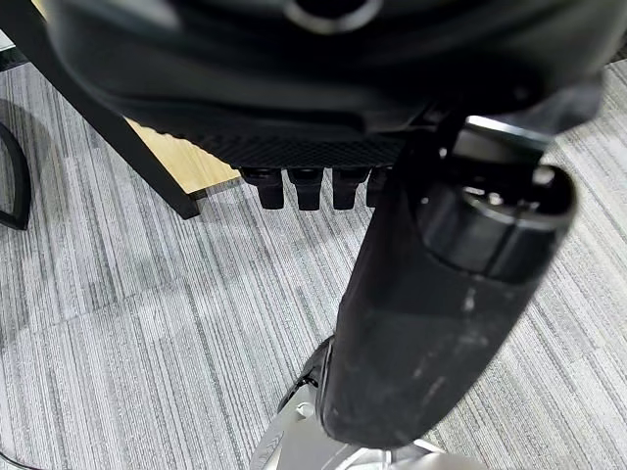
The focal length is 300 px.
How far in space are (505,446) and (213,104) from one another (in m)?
0.72

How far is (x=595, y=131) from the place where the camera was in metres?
0.78

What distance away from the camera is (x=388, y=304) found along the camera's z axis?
64mm

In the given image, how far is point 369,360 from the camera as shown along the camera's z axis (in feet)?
0.25

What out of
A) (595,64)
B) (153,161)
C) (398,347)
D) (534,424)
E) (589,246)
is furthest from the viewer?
(589,246)

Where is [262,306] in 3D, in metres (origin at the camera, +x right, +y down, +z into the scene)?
(-0.138, 0.125, 0.621)

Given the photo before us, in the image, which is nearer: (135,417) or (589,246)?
(135,417)

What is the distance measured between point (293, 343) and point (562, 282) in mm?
593

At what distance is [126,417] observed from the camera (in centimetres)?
54.9

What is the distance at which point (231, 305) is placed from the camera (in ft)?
2.04

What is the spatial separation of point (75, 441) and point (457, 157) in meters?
0.77

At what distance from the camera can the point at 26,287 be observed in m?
0.62

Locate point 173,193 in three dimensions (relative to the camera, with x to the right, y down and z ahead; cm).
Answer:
(-29.7, -10.3, 57.6)

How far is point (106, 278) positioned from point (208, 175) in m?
0.32

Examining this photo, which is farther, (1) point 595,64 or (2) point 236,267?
(2) point 236,267

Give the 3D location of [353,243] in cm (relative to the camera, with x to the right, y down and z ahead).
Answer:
(5.6, -0.8, 66.8)

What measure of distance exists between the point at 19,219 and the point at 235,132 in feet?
2.87

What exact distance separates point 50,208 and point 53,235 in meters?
0.07

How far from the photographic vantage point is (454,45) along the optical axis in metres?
0.04

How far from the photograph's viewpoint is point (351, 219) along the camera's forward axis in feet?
2.25

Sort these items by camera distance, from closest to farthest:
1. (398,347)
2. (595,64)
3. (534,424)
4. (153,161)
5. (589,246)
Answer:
(595,64) < (398,347) < (153,161) < (534,424) < (589,246)

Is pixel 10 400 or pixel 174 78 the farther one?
pixel 10 400

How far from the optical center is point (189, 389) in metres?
0.57
